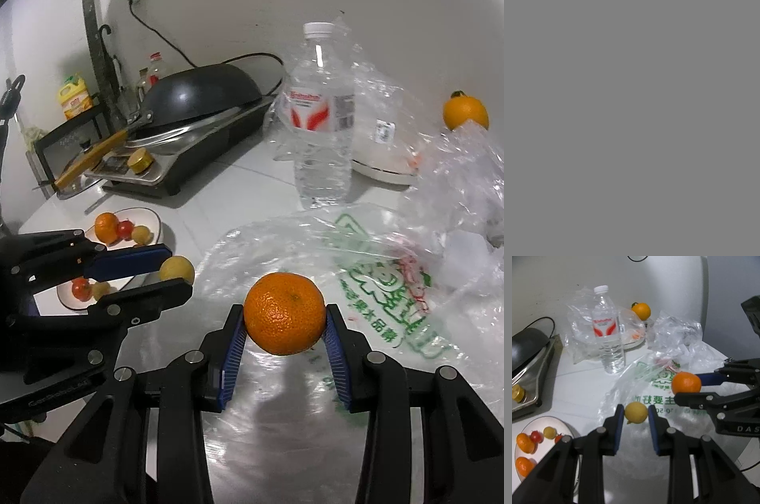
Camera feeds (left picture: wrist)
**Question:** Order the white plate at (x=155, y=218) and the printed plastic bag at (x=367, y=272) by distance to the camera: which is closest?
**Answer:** printed plastic bag

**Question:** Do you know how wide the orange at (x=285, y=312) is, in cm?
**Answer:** 3.7

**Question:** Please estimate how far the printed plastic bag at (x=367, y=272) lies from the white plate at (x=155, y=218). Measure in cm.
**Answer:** 26.2

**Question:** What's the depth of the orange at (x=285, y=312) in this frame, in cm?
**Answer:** 10.0

